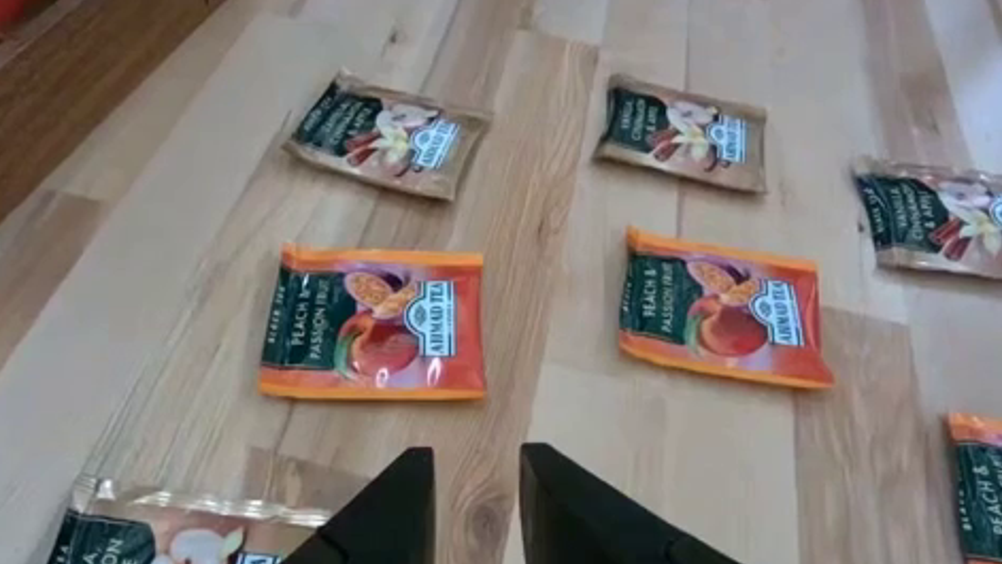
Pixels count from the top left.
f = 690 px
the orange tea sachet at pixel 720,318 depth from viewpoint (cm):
25
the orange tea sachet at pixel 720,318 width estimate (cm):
7
